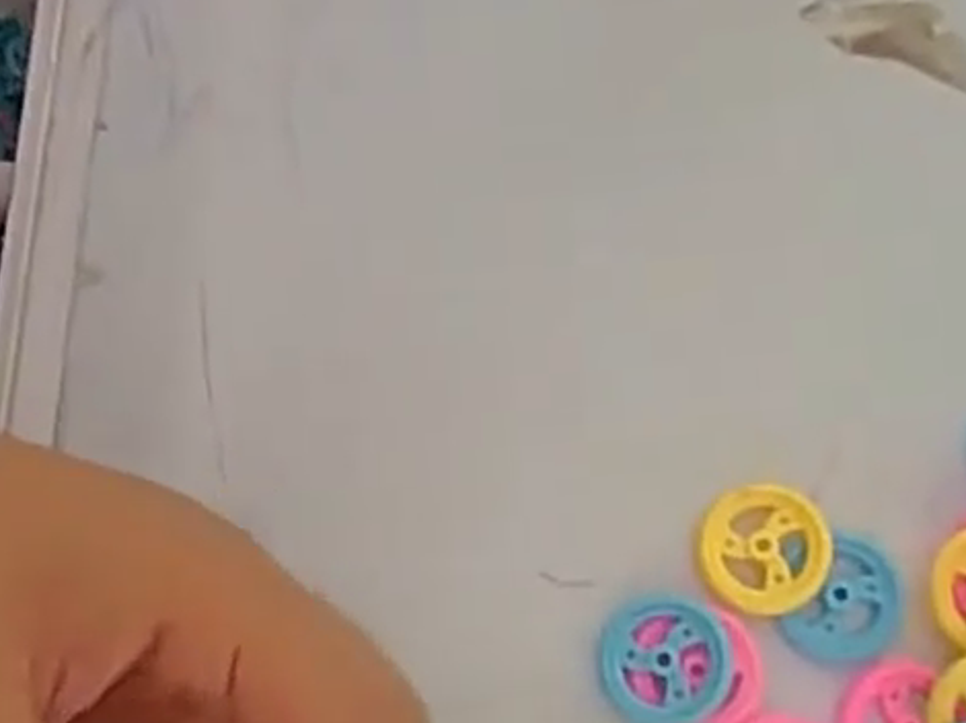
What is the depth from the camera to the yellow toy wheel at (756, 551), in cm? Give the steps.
Edge pixels: (694, 550), (834, 550)
Actual size parallel to the image plane ≈ 3.2 cm
Size in pixels = 834 - 694 = 140 px
Focal length ≈ 1340 px
Distance from the camera = focal length * actual size / size in pixels = 1340 * 3.2 / 140 = 30.6 cm
